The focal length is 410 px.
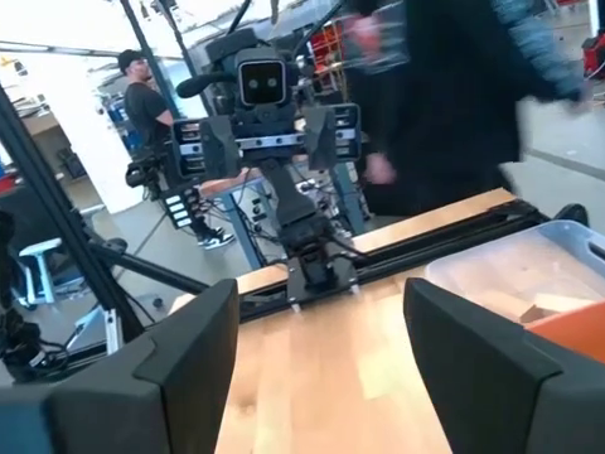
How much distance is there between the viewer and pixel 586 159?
265.1cm

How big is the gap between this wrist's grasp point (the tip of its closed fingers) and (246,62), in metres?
0.355

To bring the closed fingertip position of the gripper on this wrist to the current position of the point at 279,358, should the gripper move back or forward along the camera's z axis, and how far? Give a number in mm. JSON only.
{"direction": "forward", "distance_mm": 494}

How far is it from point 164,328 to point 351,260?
674mm

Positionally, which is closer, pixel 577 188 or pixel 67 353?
pixel 67 353

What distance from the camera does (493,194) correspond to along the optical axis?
2.669ft

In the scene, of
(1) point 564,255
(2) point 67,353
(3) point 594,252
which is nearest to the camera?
(3) point 594,252

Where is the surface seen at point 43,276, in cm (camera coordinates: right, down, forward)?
(-150.4, 28.9, 230.8)

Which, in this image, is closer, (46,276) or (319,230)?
(319,230)

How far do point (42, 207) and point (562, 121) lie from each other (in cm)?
383.6

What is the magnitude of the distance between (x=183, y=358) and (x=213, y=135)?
0.342 metres

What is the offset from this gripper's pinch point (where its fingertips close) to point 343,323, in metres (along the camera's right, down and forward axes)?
(0.055, 0.129, 0.515)

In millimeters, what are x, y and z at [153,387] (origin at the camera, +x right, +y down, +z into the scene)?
(-20, 21, 53)

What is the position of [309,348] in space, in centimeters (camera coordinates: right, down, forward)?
(1.0, 17.8, 60.1)

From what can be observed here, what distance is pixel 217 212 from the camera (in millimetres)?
2028

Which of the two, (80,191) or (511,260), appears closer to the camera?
(511,260)

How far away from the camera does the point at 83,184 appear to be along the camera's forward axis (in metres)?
4.577

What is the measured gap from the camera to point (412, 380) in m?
0.484

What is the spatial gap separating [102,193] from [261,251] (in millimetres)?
3350

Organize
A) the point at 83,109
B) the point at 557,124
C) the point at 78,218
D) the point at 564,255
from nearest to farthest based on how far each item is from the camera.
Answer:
the point at 564,255 → the point at 78,218 → the point at 557,124 → the point at 83,109

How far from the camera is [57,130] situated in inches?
171.95

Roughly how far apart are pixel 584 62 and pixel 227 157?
179.98 inches

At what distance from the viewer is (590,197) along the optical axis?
88.76 inches

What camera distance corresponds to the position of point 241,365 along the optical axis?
62.3 centimetres

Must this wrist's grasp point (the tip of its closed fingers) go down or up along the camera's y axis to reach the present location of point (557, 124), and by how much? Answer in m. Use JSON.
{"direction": "up", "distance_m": 0.854}

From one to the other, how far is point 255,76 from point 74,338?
285.9 centimetres

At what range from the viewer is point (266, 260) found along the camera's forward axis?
2186 mm
